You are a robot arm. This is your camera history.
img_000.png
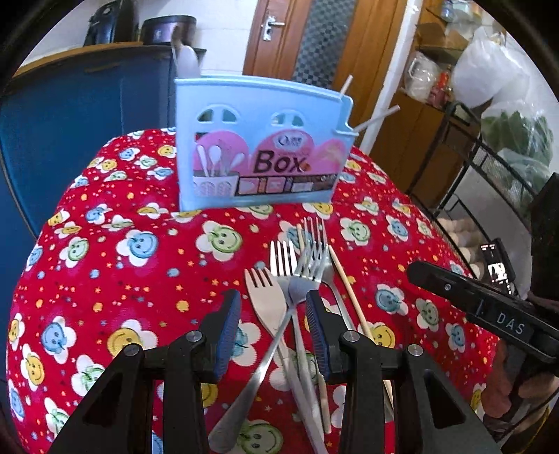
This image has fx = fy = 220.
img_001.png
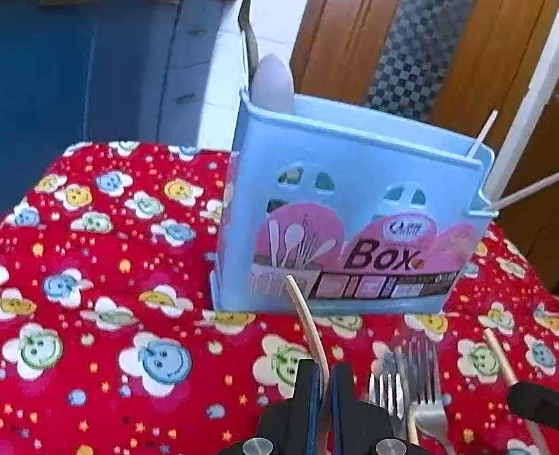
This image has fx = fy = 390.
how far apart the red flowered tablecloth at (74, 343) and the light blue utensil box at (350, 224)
It comes to 0.172 m.
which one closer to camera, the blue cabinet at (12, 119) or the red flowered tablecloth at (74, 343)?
Going with the red flowered tablecloth.
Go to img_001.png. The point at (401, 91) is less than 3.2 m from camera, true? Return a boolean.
true
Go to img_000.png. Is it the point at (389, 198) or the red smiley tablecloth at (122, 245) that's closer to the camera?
It's the red smiley tablecloth at (122, 245).
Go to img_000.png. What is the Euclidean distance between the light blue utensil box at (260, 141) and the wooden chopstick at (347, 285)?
Approximately 0.147 m.
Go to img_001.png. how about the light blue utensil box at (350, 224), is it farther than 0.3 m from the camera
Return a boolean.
false
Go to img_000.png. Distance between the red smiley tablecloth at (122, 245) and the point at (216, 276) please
The distance is about 0.090 m.
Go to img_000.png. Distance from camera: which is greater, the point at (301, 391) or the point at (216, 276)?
The more distant is the point at (216, 276).
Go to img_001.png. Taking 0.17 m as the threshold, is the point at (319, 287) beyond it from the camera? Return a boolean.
true
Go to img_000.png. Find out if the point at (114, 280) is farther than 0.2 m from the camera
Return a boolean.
false
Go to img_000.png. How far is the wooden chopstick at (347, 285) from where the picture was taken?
That's 0.182 m.
